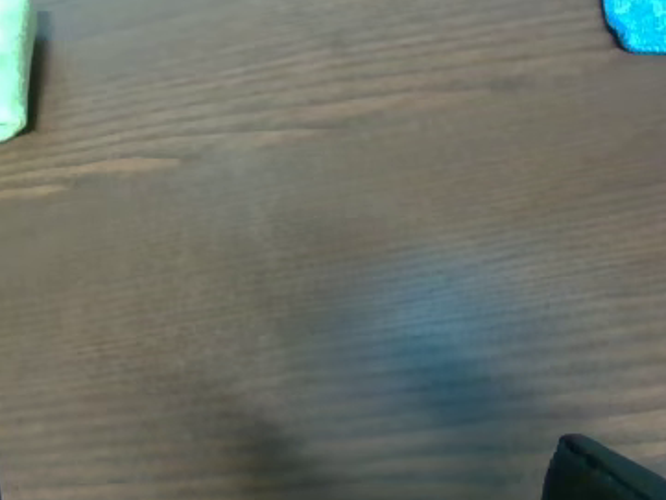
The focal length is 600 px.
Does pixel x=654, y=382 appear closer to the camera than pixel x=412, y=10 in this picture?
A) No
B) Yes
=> B) Yes
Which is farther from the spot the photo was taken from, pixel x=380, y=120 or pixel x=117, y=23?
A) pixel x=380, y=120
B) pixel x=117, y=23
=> B) pixel x=117, y=23
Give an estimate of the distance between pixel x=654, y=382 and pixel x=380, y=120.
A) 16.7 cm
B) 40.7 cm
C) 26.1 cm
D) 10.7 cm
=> A) 16.7 cm
